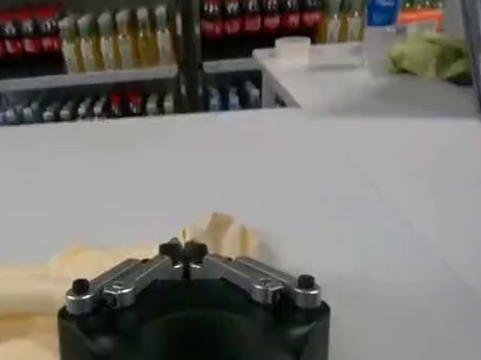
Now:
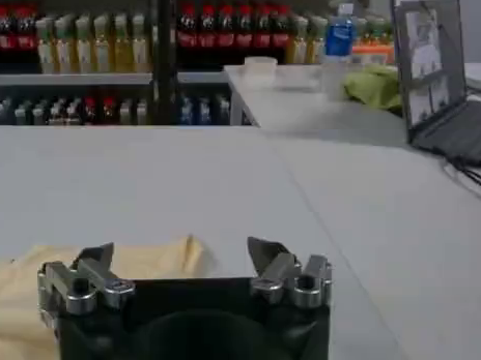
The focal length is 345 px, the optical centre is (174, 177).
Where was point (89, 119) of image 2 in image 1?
[115, 116]
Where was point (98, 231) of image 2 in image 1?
[133, 226]
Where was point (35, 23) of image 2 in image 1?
[58, 24]
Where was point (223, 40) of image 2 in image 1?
[249, 25]
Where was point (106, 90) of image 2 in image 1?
[131, 86]
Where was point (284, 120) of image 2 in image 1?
[326, 99]
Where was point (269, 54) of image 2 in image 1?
[301, 33]
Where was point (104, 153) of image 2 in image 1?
[134, 145]
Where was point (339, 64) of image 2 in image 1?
[383, 36]
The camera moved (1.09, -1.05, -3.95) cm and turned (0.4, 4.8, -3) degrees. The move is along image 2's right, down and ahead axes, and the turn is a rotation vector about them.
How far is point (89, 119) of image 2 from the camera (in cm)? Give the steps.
Same point in image 1: (115, 116)
Lens distortion: small
Corrected for the turn = (115, 116) rotated by (-0.4, -4.8, 3) degrees = (88, 114)
Disparity in y = 114 - 119 = -5 px, too small to triangulate
Depth by eye ≈ 140.3 cm
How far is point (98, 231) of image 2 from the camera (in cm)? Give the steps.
Same point in image 1: (133, 226)
Lens distortion: small
Corrected for the turn = (133, 226) rotated by (-0.4, -4.8, 3) degrees = (101, 226)
Disparity in y = 226 - 231 = -5 px, too small to triangulate
Depth by eye ≈ 37.3 cm
